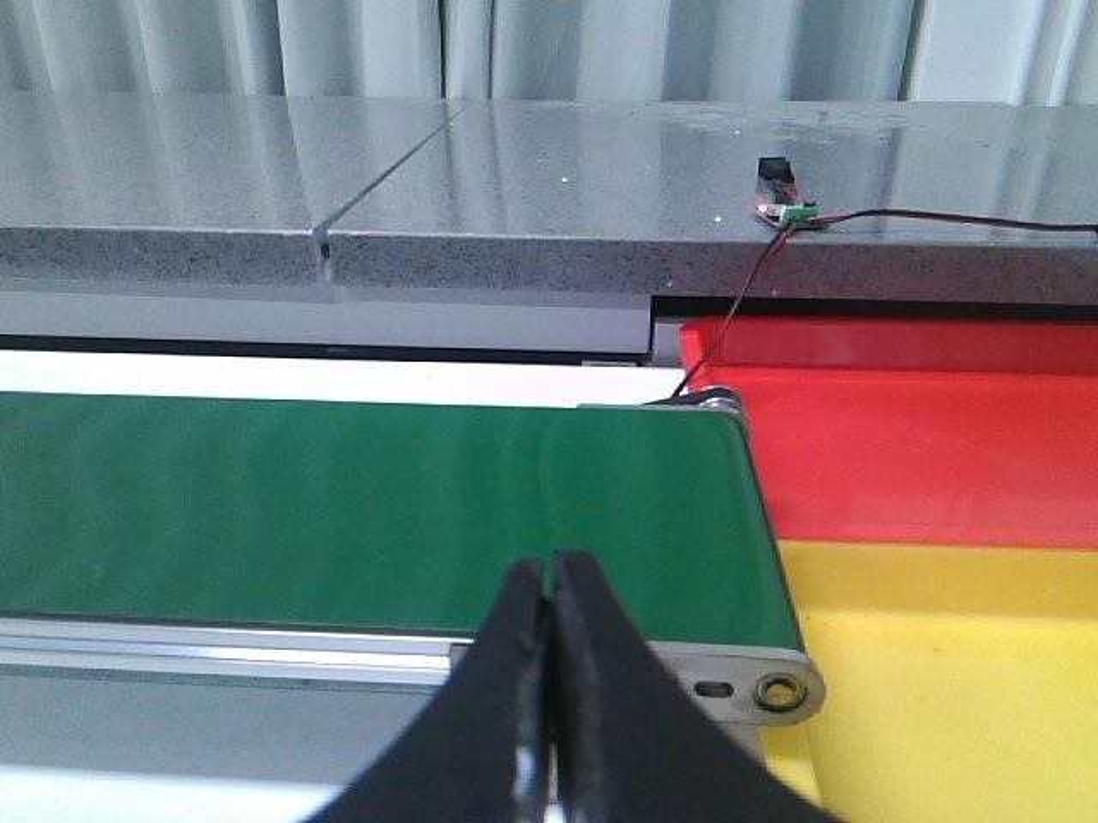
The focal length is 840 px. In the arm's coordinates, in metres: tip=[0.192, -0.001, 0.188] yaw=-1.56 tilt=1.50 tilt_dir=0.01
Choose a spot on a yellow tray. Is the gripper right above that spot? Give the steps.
Yellow tray: at (961, 667)
Where the gripper would land: below the picture
Gap right in the picture ≈ 0.157 m
Gap up in the picture ≈ 0.172 m
Picture right, in the arm's axes = (cos(yaw), sin(yaw)) = (cos(-1.56), sin(-1.56)) = (0.011, -1.000)
Picture up, in the arm's axes = (-sin(yaw), cos(yaw)) = (1.000, 0.011)
Move = gap right × picture right + gap up × picture up = 0.157 × (0.011, -1.000) + 0.172 × (1.000, 0.011) = (0.174, -0.155) m
Goal = tip + move = (0.192, -0.001) + (0.174, -0.155) = (0.366, -0.156) m
Length of the move = √(0.174² + (-0.155)²) = 0.233 m
Lined up (within 0.02 m)? 0.233 ≥ 0.02, so no
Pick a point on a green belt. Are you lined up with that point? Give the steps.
Green belt: at (378, 506)
Where the gripper would land: below the picture
Gap right in the picture ≈ -0.072 m
Gap up in the picture ≈ 0.185 m
Picture right, in the arm's axes = (cos(yaw), sin(yaw)) = (cos(-1.56), sin(-1.56)) = (0.011, -1.000)
Picture up, in the arm's axes = (-sin(yaw), cos(yaw)) = (1.000, 0.011)
Move = gap right × picture right + gap up × picture up = -0.072 × (0.011, -1.000) + 0.185 × (1.000, 0.011) = (0.184, 0.074) m
Goal = tip + move = (0.192, -0.001) + (0.184, 0.074) = (0.376, 0.073) m
Length of the move = √(0.184² + 0.074²) = 0.198 m
Lined up (within 0.02 m)? 0.198 ≥ 0.02, so no
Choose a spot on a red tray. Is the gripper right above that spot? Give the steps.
Red tray: at (927, 446)
Where the gripper would land: below the picture
Gap right in the picture ≈ 0.213 m
Gap up in the picture ≈ 0.348 m
Picture right, in the arm's axes = (cos(yaw), sin(yaw)) = (cos(-1.56), sin(-1.56)) = (0.011, -1.000)
Picture up, in the arm's axes = (-sin(yaw), cos(yaw)) = (1.000, 0.011)
Move = gap right × picture right + gap up × picture up = 0.213 × (0.011, -1.000) + 0.348 × (1.000, 0.011) = (0.350, -0.209) m
Goal = tip + move = (0.192, -0.001) + (0.350, -0.209) = (0.542, -0.210) m
Length of the move = √(0.350² + (-0.209)²) = 0.408 m
Lined up (within 0.02 m)? 0.408 ≥ 0.02, so no
